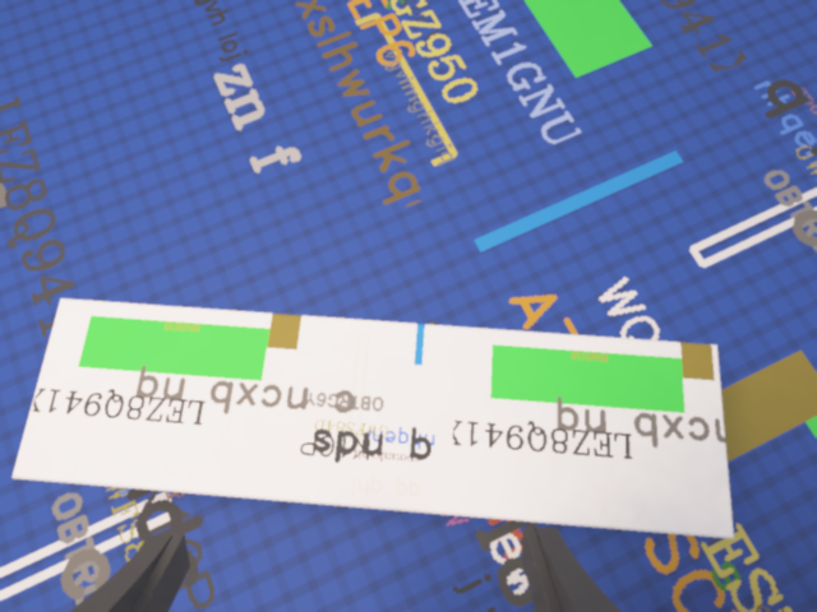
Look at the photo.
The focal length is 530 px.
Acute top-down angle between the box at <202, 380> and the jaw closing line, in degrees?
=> 6
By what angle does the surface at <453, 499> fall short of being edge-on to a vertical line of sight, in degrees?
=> 90
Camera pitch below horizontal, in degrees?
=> 74
